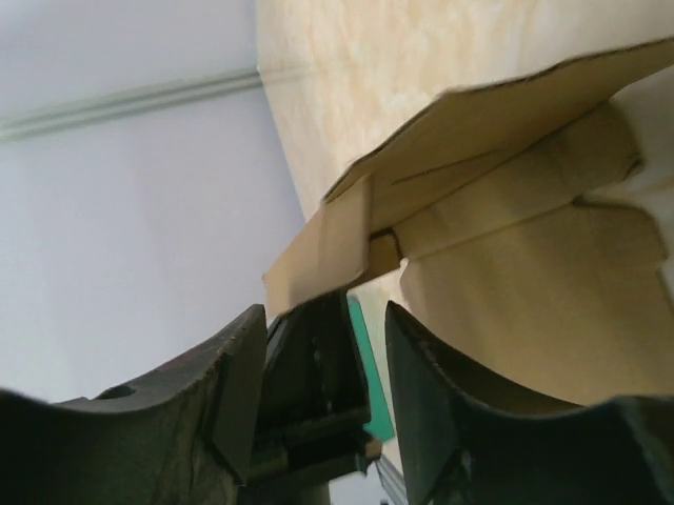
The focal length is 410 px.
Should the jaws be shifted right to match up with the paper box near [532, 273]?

Yes

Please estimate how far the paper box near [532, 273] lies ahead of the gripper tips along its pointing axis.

2.1 cm

